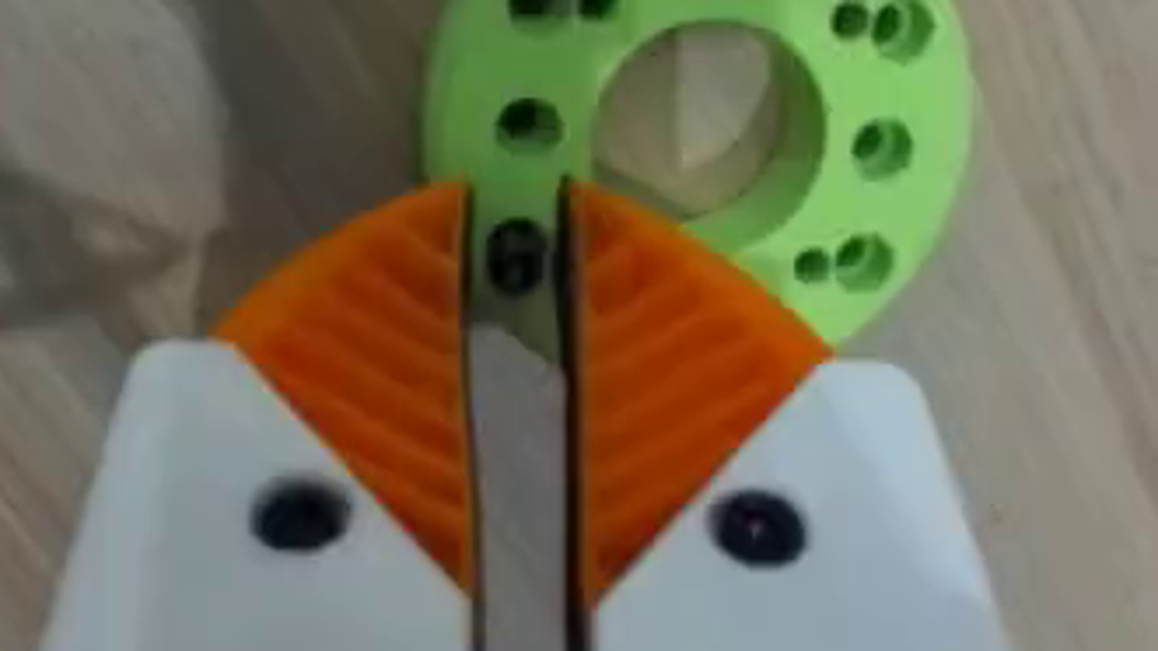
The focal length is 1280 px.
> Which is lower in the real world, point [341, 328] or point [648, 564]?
Point [341, 328] is lower.
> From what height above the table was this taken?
The camera is at 8.2 in.
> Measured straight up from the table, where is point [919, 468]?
It's 4.3 in up.
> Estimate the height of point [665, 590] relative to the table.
It's 4.7 in up.
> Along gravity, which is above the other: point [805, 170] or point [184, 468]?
Point [184, 468] is higher.
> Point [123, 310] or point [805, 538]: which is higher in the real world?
It's point [805, 538].
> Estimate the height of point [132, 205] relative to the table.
It's 0.0 in up.
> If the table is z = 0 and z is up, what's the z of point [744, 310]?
It's 3.5 in up.
